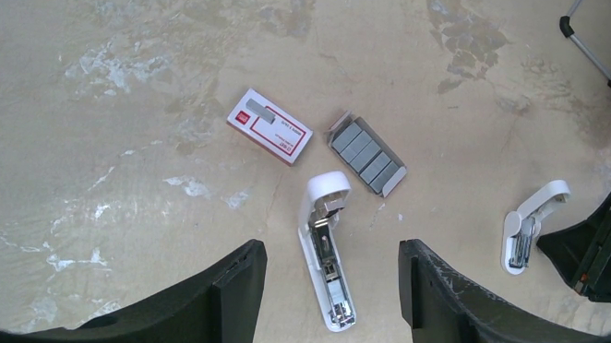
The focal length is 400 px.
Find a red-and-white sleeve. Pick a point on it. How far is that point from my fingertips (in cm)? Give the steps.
Where the fingertips would meet: at (336, 248), depth ≈ 14.8 cm
Red-and-white sleeve: at (269, 124), depth ≈ 35.1 cm
Ahead = object depth - fingertip depth = 35.1 - 14.8 = 20.3 cm
Right of the fingertips ≈ -7.1 cm
Down from the fingertips ≈ -7.5 cm
Distance = sqrt(ahead^2 + right^2 + down^2) = sqrt(20.3^2 + (-7.1)^2 + (-7.5)^2) = 22.8 cm
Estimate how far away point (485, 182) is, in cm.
43.0
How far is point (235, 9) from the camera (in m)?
0.37
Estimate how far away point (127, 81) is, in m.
0.33
